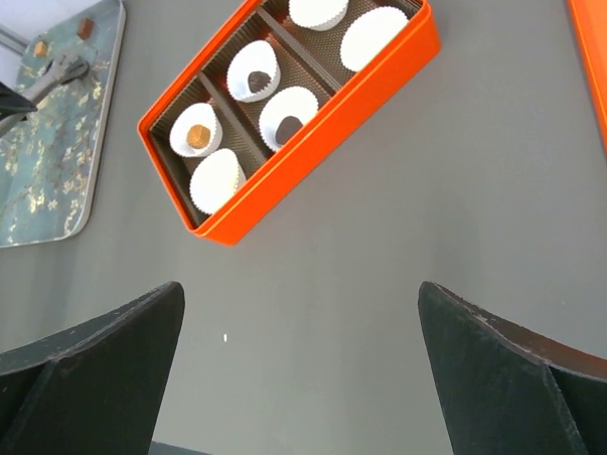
From the viewpoint of this photo, the spot at pixel [513, 251] is 32 centimeters away.
From the viewpoint of this photo, the spot at pixel [443, 249] is 34 centimeters away.
From the viewpoint of this photo, the spot at pixel [390, 65] is 37 centimeters away.
